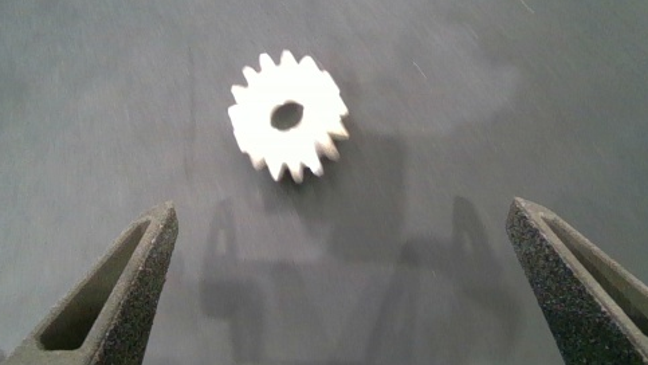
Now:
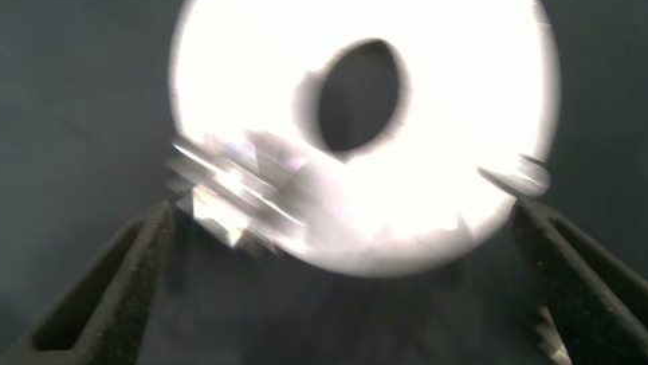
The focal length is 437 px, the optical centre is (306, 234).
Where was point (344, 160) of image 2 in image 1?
out of view
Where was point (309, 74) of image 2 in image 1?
out of view
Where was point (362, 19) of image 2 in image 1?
out of view
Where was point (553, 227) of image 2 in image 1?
on the gripper
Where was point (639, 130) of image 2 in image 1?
out of view
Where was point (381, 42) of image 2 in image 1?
out of view
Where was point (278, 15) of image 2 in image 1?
out of view
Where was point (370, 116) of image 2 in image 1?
out of view
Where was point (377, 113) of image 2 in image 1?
out of view
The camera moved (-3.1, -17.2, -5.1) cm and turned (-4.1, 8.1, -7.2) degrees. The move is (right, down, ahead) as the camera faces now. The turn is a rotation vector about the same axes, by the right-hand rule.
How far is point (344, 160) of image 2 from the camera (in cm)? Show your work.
In image 1: out of view, so can't triangulate
Depth ≈ 18.3 cm
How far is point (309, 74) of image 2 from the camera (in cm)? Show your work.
In image 1: out of view, so can't triangulate
Depth ≈ 17.7 cm
